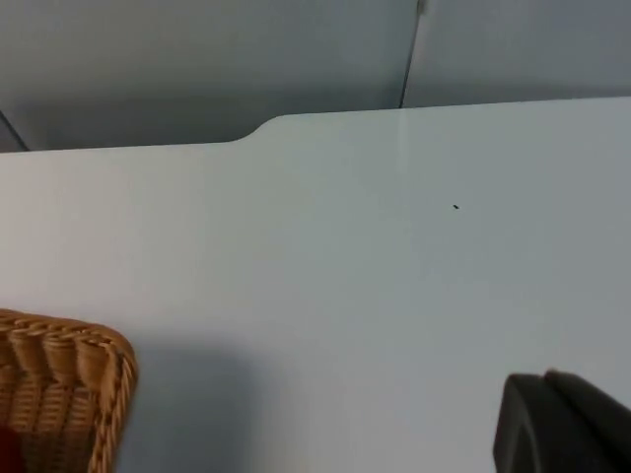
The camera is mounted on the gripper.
Q: The point at x=608, y=267 is how far from the camera? Tell me briefly.
A: About 52.3 cm.
Q: Estimate depth: the point at x=315, y=195. Tell me briefly.
A: About 55.8 cm from the camera.
Q: please estimate depth for the point at x=407, y=155
Tell me briefly.
A: 57.9 cm.
Q: Along the viewing direction, how far away is the point at x=433, y=197? Tell me briefly.
A: 55.7 cm.
Q: From this vantage point, how far off is the point at x=602, y=214? Tell me briefly.
A: Looks like 54.7 cm.
Q: Quick one: depth of the point at x=366, y=279? Tell me briefly.
A: Around 51.9 cm.
